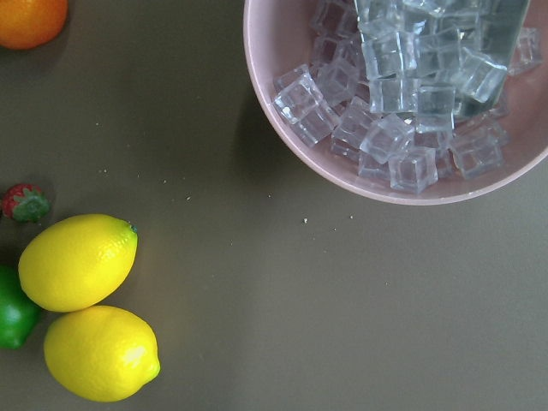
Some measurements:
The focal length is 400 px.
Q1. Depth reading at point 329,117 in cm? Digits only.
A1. 26.1

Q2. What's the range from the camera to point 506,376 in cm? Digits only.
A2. 32.5

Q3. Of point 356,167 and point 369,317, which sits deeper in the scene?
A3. point 369,317

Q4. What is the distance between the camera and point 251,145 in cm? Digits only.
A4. 32.4

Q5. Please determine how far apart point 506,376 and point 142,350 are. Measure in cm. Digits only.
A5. 29.2

